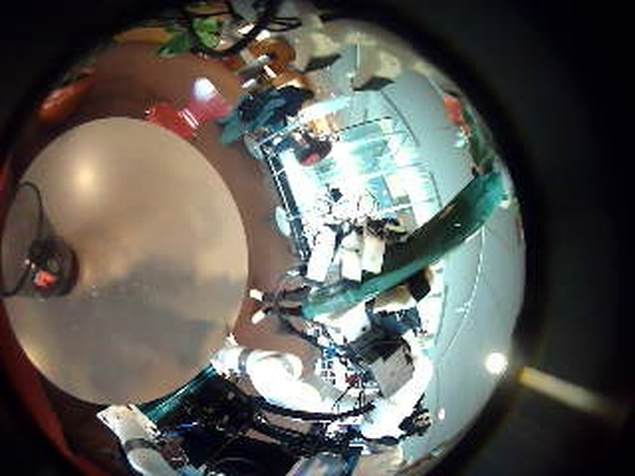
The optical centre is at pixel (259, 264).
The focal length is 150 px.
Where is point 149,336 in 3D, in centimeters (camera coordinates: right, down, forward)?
(-27.5, 18.3, 29.8)

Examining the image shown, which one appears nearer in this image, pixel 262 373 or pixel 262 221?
pixel 262 373

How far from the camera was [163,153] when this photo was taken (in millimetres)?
390

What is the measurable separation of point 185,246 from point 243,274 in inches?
10.37

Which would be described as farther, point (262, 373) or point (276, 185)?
point (276, 185)

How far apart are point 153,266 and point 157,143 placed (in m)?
0.450

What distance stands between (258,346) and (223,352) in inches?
51.90

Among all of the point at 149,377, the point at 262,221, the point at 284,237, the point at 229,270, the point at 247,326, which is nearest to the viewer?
the point at 149,377

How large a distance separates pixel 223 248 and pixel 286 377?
0.467m

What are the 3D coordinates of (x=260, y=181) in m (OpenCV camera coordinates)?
(0.037, -1.546, 2.558)

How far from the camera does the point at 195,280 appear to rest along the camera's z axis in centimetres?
44.4

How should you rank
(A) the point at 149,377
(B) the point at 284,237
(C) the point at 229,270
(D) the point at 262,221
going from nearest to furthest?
(A) the point at 149,377
(C) the point at 229,270
(D) the point at 262,221
(B) the point at 284,237

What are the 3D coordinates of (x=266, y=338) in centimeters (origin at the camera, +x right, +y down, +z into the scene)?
(10.2, 95.8, 178.8)

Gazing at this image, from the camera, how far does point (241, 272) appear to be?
610 millimetres

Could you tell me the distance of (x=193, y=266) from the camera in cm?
44.8

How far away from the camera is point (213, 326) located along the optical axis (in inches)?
17.96

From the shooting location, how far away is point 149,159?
1.145 ft

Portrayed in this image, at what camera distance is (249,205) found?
206.7cm

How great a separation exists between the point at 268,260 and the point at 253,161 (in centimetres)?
196.9

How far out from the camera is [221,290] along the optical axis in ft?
1.685

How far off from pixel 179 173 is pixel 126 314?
481 millimetres

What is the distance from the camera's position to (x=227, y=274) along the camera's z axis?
0.549m
